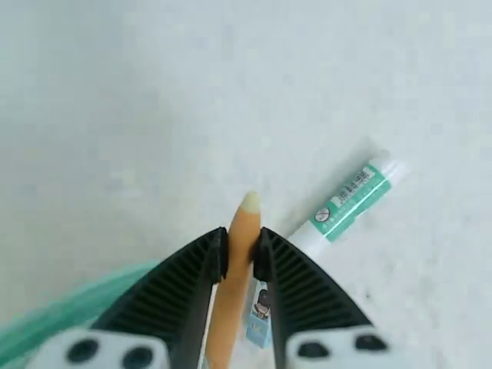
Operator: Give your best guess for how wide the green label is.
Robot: Approximately 1.9cm.
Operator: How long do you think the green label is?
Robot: Approximately 5.1cm.
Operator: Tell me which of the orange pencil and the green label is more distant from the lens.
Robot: The green label.
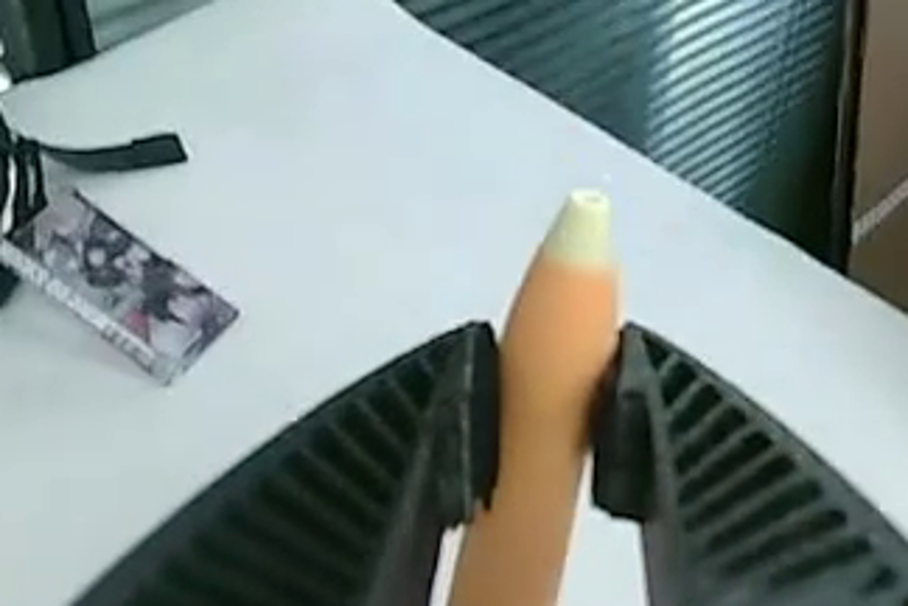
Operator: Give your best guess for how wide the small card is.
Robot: Approximately 4.2cm.
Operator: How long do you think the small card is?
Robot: Approximately 9.6cm.
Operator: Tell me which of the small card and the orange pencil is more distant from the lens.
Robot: The small card.
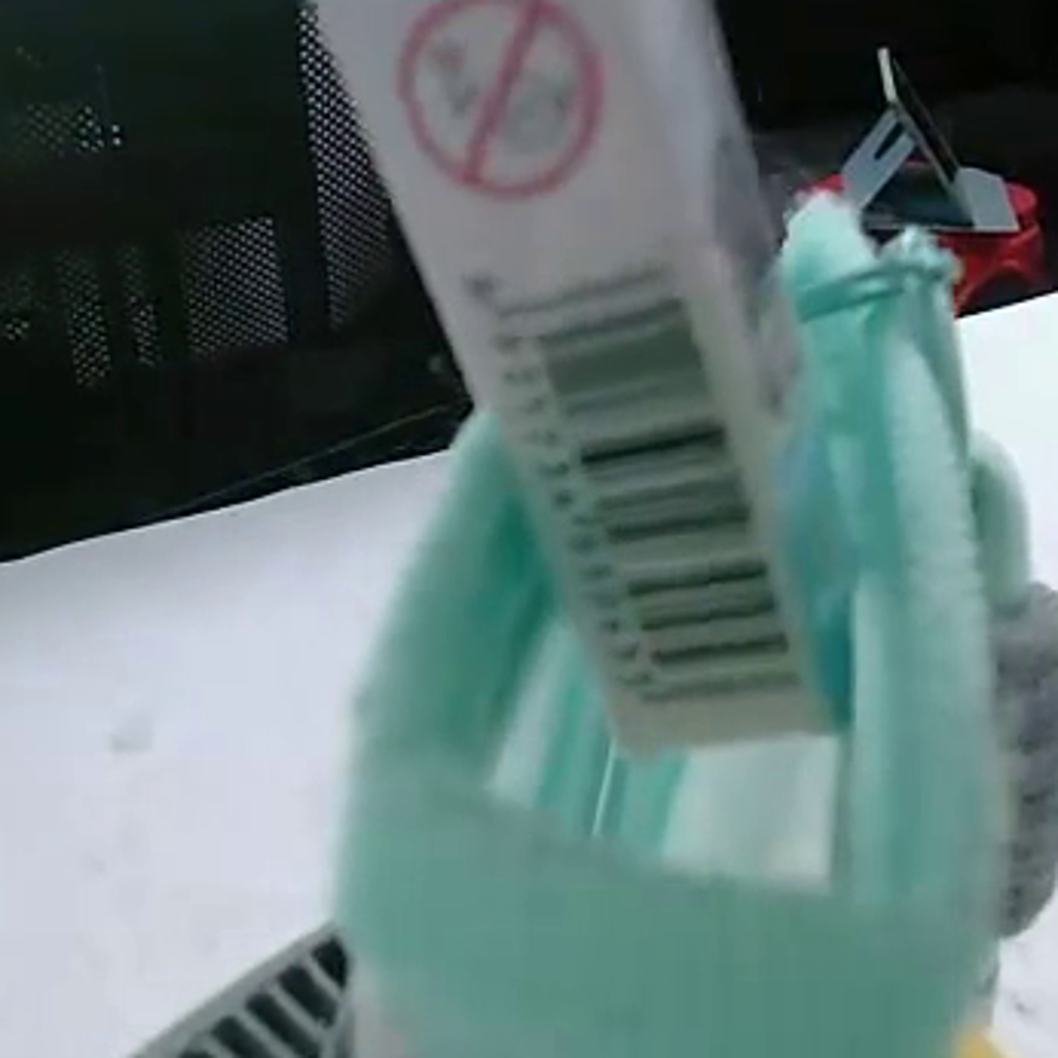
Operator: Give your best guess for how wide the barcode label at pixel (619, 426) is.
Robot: Approximately 1.2cm.
